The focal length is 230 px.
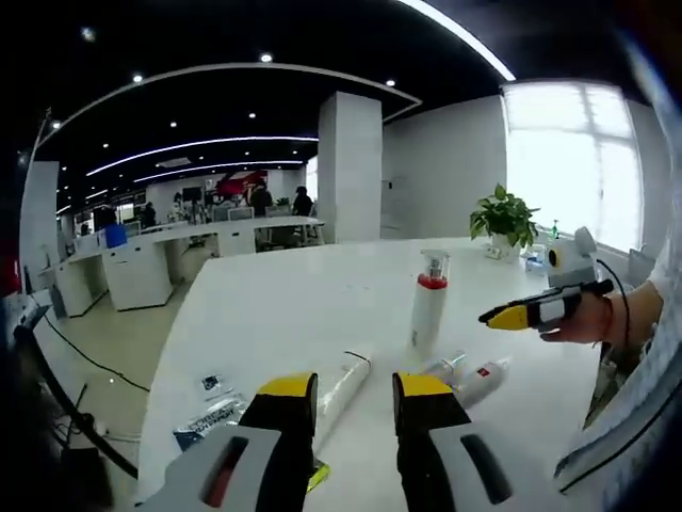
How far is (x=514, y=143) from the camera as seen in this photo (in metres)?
1.666

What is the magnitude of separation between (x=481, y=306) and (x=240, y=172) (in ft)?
20.270

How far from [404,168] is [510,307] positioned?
3.585 meters

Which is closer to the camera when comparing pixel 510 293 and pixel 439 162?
pixel 510 293

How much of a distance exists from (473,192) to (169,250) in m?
3.839

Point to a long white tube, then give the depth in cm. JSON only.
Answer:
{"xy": [341, 386], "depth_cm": 25.8}

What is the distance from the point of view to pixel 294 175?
17.097 ft

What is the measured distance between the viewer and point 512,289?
59.2 cm

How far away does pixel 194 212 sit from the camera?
431.5 cm

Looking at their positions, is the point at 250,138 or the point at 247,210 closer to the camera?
the point at 247,210

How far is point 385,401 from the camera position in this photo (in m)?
0.249

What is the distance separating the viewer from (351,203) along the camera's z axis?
2.815 metres

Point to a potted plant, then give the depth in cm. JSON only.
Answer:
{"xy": [503, 219], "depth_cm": 89.3}

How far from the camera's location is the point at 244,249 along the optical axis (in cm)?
210.8

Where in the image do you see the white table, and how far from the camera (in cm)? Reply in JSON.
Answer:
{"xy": [277, 309], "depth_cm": 48.2}

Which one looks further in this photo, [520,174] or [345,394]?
[520,174]

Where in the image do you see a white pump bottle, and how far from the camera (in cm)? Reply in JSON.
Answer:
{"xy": [429, 309], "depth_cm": 30.9}

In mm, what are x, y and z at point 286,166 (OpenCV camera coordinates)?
(-1626, -2592, 5096)

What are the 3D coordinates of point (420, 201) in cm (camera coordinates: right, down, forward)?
(102.8, -101.6, 311.0)

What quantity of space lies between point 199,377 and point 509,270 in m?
1.072

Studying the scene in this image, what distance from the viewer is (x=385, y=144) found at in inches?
142.43
